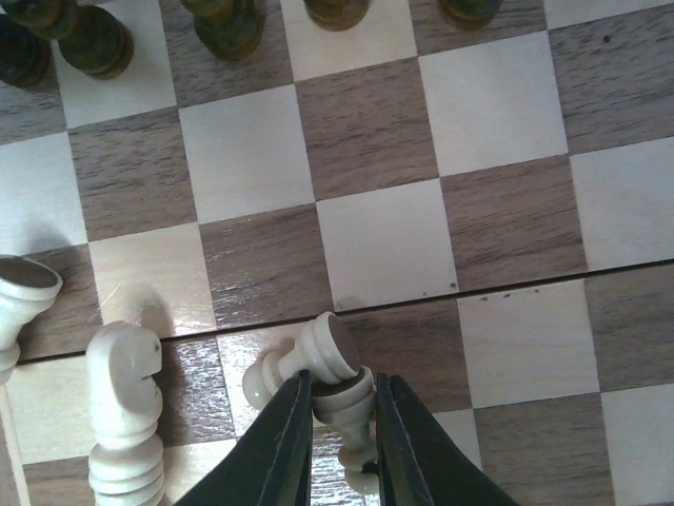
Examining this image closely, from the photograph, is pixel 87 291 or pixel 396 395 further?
pixel 87 291

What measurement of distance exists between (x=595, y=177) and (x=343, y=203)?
0.196 feet

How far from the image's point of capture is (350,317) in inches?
4.05

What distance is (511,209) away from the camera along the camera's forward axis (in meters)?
0.098

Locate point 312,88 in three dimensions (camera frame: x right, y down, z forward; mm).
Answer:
(-5, -41, 101)

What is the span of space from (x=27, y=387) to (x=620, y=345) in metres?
0.154

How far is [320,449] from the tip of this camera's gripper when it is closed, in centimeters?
2.1

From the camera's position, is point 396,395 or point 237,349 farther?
point 237,349

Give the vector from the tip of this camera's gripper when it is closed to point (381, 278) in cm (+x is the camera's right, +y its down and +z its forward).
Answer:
(0.9, -2.7, 0.6)

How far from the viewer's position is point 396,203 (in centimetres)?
10.1

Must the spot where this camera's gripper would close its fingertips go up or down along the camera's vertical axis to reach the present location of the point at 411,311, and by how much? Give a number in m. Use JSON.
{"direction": "up", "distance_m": 0.019}

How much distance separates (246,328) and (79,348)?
1.83 inches

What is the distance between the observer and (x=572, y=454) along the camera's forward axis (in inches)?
3.96

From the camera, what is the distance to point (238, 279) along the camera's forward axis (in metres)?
0.105

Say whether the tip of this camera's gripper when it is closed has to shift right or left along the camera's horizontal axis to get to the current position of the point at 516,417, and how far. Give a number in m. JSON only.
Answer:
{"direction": "right", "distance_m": 0.043}

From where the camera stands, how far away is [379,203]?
101mm

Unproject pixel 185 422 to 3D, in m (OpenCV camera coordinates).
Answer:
(-0.039, 0.044, 0.108)

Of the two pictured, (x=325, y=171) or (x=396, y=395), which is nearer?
(x=396, y=395)

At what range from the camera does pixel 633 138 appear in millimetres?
95

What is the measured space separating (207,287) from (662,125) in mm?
116

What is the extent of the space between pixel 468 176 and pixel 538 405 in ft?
0.193

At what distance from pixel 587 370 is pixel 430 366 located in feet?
0.124

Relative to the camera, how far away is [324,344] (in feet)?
0.299

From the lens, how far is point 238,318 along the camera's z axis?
0.105 metres

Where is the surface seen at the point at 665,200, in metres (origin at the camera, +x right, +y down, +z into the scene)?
(0.078, -0.012, 0.095)
